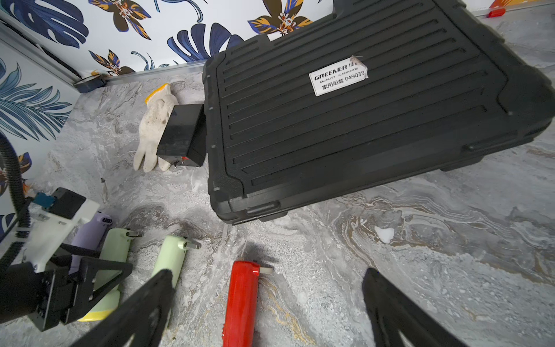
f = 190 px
Is the black case at (451, 101) within a radius of 20 cm around the gripper fingertips? Reply YES or NO.

NO

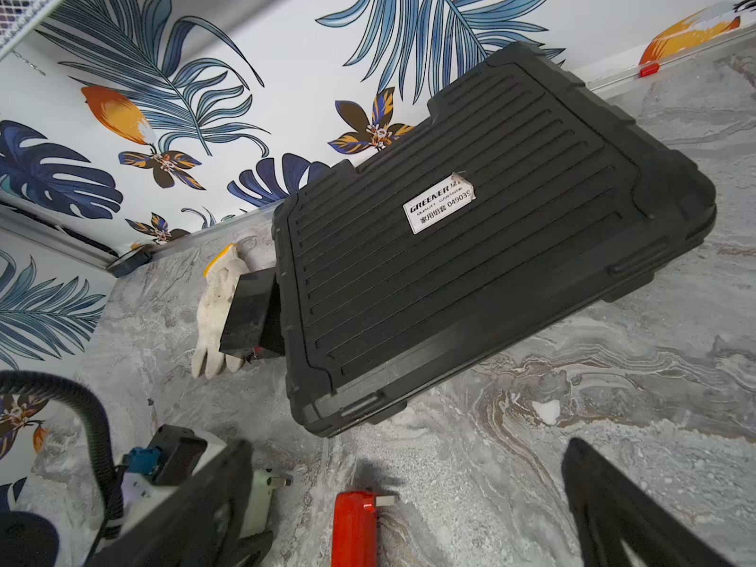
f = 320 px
Is the black case at (589, 205) within a radius of 30 cm around the gripper fingertips? Reply YES or NO.

YES

